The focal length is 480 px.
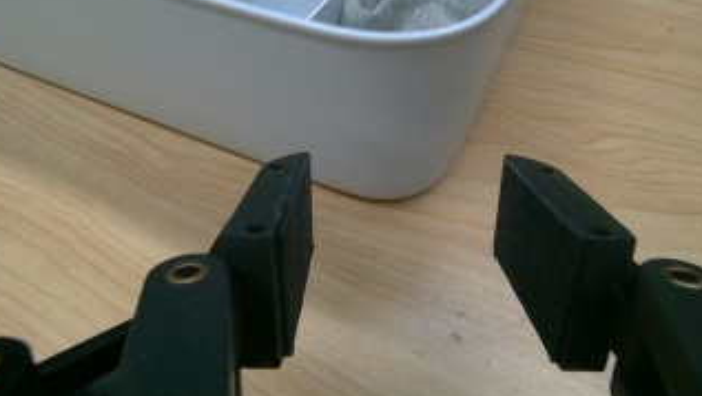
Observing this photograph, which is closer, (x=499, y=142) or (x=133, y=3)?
(x=133, y=3)

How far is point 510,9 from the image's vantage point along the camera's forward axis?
0.458 feet

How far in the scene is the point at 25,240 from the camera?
0.587ft

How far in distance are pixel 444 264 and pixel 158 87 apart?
0.402 ft

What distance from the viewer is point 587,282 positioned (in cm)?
7.1

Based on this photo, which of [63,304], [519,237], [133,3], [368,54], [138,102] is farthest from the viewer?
[138,102]

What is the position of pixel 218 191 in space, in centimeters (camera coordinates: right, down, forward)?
(-5.1, -0.3, 18.8)

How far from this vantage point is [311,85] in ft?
0.450

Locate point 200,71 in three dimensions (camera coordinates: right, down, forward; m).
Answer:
(-0.049, -0.041, 0.158)

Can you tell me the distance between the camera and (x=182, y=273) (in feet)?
0.231

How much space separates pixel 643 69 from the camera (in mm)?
224

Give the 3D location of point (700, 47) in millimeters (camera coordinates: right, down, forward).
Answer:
(177, -76, 233)

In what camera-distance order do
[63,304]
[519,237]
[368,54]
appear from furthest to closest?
[63,304] → [368,54] → [519,237]

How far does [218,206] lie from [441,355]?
0.096 m

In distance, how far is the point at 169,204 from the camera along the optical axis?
18.6 cm

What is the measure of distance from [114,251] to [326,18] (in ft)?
0.368

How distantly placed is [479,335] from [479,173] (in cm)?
6.6

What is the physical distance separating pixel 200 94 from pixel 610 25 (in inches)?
8.34

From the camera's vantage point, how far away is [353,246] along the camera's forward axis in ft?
0.563

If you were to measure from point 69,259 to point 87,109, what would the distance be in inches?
3.09

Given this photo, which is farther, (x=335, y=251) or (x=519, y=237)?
(x=335, y=251)

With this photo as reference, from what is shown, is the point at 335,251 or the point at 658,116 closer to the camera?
the point at 335,251

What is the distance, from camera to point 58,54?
19.5 cm
